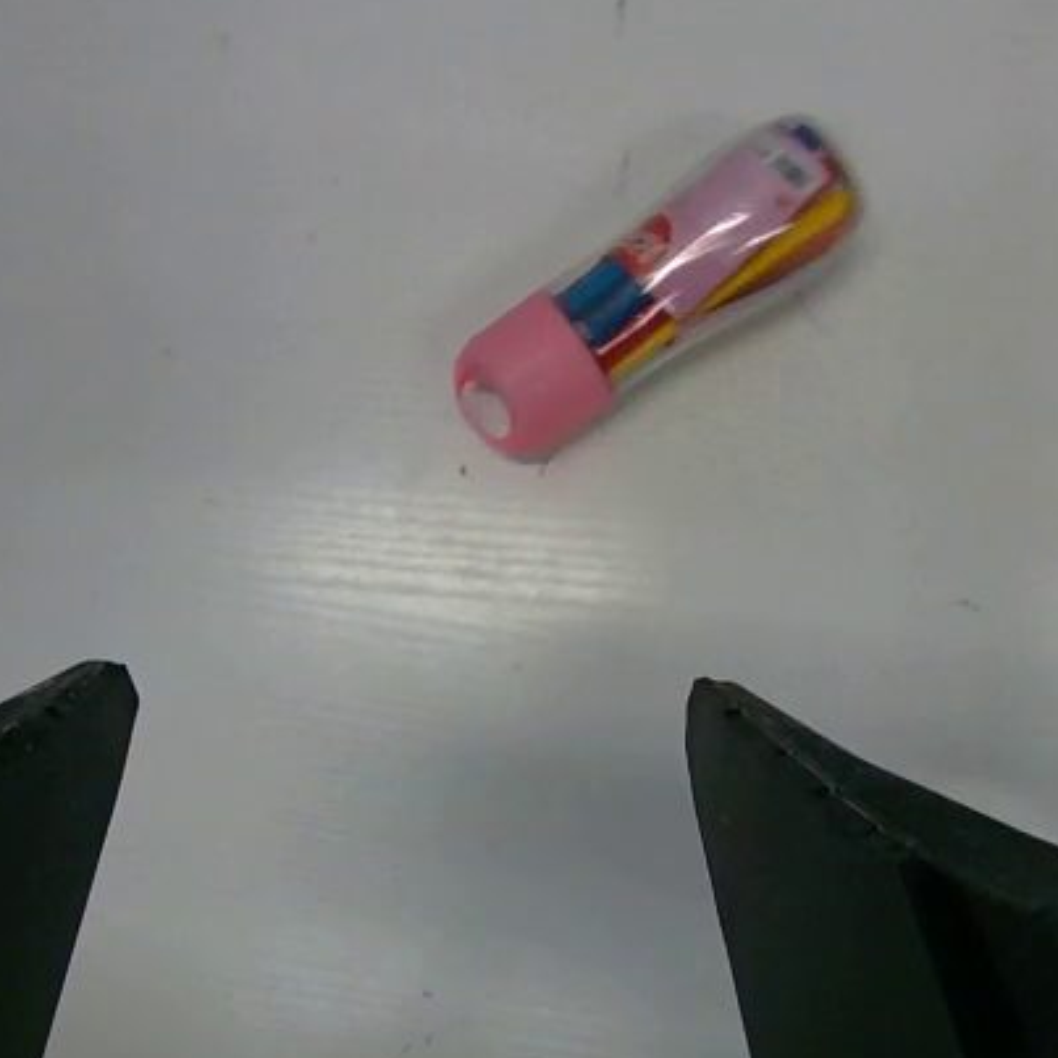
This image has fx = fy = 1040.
What does the pink-capped marker @ (754, 227) measure across?
A: 3.9 centimetres B: 2.3 centimetres
A

Please tell me how long the pink-capped marker @ (754, 227) is.
A: 53.2 centimetres B: 27.0 centimetres C: 13.7 centimetres D: 7.0 centimetres
C

please estimate depth for the pink-capped marker @ (754, 227)
A: 143.9 centimetres B: 30.4 centimetres C: 66.1 centimetres
B

